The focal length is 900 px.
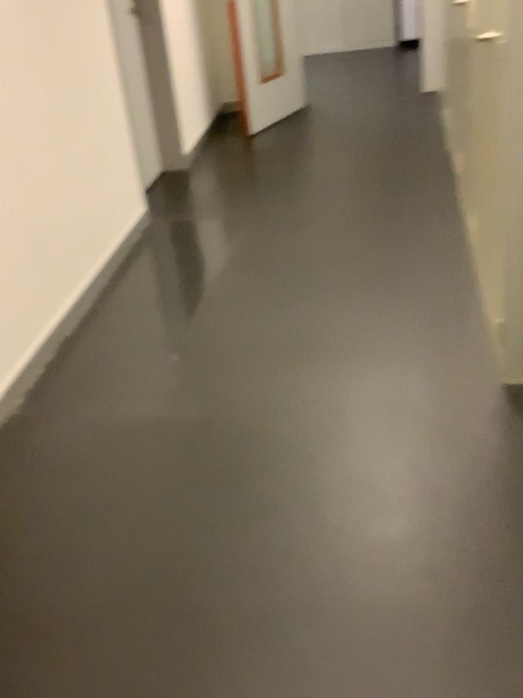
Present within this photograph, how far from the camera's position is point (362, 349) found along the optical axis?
10.3ft

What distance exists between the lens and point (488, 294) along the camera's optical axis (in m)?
2.87

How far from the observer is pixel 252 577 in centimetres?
211

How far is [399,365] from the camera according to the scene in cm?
300

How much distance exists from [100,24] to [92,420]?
2.44m

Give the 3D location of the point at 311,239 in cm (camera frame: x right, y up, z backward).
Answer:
(24, 51, -427)

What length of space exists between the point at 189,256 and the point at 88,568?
221 cm

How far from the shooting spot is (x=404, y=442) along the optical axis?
2565 mm

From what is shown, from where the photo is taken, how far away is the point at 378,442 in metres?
2.58

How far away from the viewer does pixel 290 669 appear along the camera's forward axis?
1.83 meters

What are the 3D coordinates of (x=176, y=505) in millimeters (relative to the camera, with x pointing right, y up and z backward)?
(-227, -419, -2414)

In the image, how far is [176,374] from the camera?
313 cm

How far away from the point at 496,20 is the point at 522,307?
2.38 feet

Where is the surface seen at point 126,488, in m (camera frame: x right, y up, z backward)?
(-0.38, -0.39, -2.52)

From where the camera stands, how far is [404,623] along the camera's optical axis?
1914 millimetres

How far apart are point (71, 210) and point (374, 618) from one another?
2573 mm
